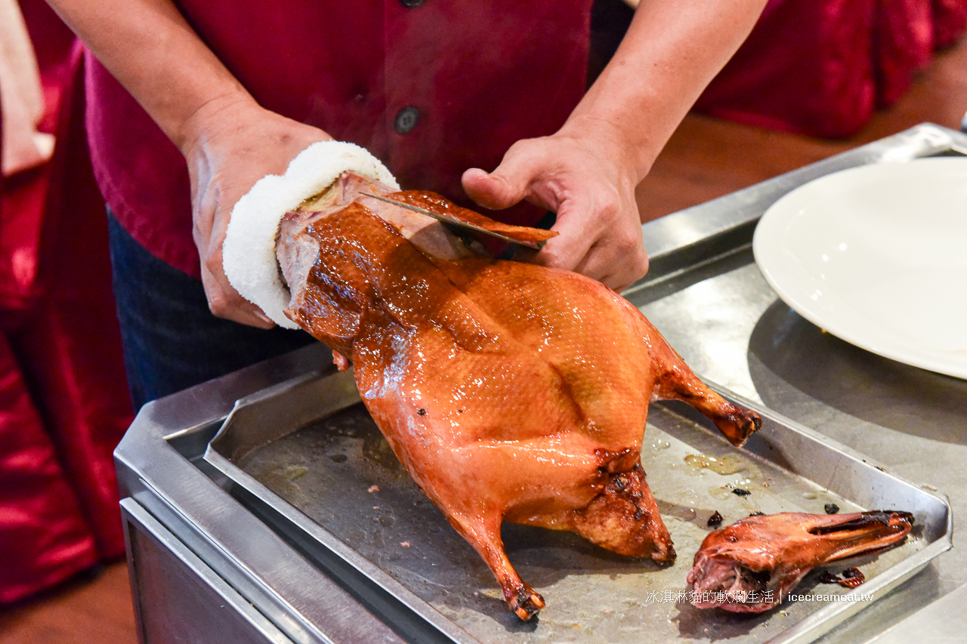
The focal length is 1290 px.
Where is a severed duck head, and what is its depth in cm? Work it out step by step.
Pixel: (784, 553)
Endpoints: (690, 582), (912, 515)
Size in pixels = sqrt((912 - 690)^2 + (582 - 515)^2) = 232 px
Real size ≈ 13.7 cm
Depth = focal length * real size / size in pixels = 1290 * 13.7 / 232 = 76.2 cm
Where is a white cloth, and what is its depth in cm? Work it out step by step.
Pixel: (270, 213)
Endpoints: (233, 286), (344, 141)
Size in pixels = sqrt((344 - 233)^2 + (286 - 141)^2) = 183 px
Real size ≈ 12.4 cm
Depth = focal length * real size / size in pixels = 1290 * 12.4 / 183 = 87.4 cm
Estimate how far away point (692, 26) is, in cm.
104.1
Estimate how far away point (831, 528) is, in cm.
78.6
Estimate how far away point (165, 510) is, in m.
0.845
